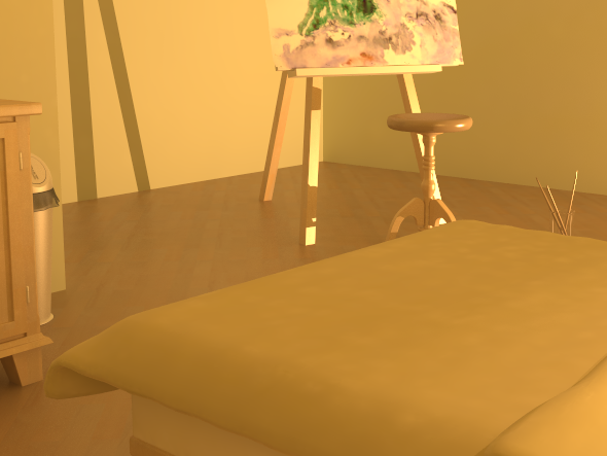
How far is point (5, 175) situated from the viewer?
2.24 meters

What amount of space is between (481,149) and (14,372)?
368 cm

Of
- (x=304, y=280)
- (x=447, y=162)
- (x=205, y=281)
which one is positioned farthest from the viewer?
(x=447, y=162)

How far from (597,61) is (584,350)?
153 inches

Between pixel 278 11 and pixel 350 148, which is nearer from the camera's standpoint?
pixel 278 11

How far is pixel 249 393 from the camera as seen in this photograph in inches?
51.3

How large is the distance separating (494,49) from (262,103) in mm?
1501

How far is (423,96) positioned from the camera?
5.68 metres

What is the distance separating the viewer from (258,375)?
132cm

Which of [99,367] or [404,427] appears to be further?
[99,367]

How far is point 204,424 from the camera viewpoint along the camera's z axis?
4.80ft

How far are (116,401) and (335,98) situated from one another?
13.7 ft

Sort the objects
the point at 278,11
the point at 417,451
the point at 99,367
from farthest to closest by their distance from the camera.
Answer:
the point at 278,11 → the point at 99,367 → the point at 417,451

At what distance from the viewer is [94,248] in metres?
3.84

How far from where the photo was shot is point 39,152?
308 centimetres

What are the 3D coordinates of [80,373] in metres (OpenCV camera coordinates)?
(-0.36, 0.23, 1.51)

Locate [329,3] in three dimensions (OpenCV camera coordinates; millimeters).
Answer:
(113, -968, 3884)

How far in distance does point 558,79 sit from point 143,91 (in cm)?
233

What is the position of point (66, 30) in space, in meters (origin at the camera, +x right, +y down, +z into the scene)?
(-1.22, -1.02, 4.68)

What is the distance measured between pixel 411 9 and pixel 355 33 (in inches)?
13.9

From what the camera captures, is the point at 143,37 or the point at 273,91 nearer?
the point at 143,37

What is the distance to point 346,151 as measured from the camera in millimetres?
6182

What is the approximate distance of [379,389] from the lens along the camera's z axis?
1.23 m
